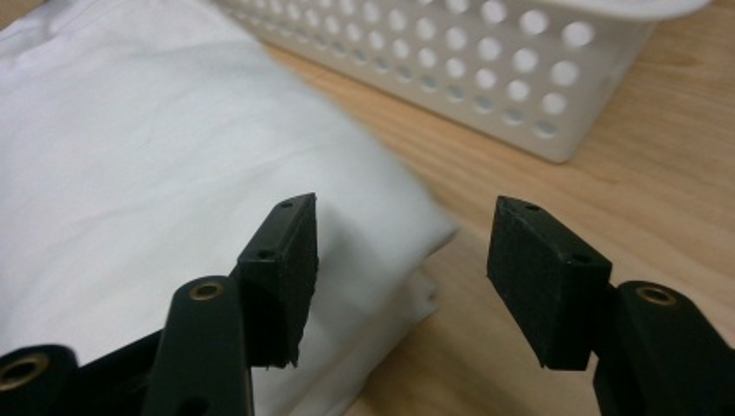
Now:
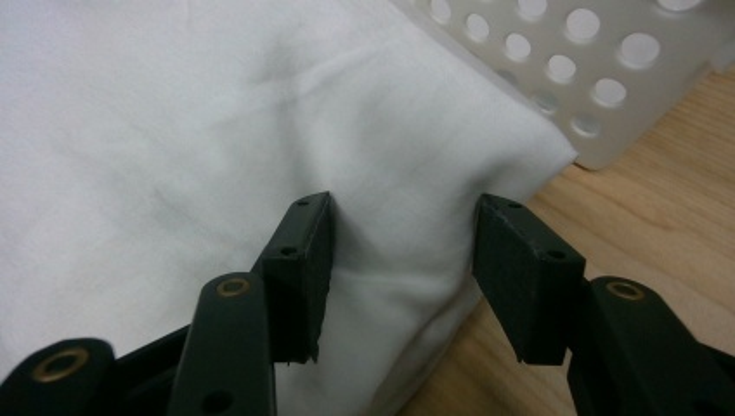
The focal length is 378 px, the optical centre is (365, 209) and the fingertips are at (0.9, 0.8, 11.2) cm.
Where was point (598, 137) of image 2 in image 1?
[555, 137]
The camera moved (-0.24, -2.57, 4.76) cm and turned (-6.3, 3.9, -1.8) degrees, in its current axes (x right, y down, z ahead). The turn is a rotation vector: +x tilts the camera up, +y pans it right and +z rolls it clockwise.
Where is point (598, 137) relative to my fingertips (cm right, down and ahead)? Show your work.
In image 1: (555, 137)
Lens distortion: small
Without the rotation = (555, 137) rotated by (6.3, -3.9, 1.8) degrees = (531, 102)
Shift in x = 531 - 598 = -67 px
Pixels from centre = 531 - 365 = 166 px
Depth = (focal length · move right - pixels from centre · move ahead) / shift = (378 · (-0.24) - 166 · 4.76) / (-67) = (-90.72 - 790.16) / (-67) = -880.88 / (-67) = 13.1 cm
Right of the camera = (x - centre x) · depth / focal length = (598 - 365) · 13.1 / 378 = 8.1 cm
Down from the camera = (y - centre y) · depth / focal length = (137 - 209) · 13.1 / 378 = -2.5 cm
Offset = (right, down, depth) - fingertips = (8.1, -2.5, 13.1) - (0.9, 0.8, 11.2) = (7.2, -3.3, 1.9) cm
Would closing now pinch that exact spot? no
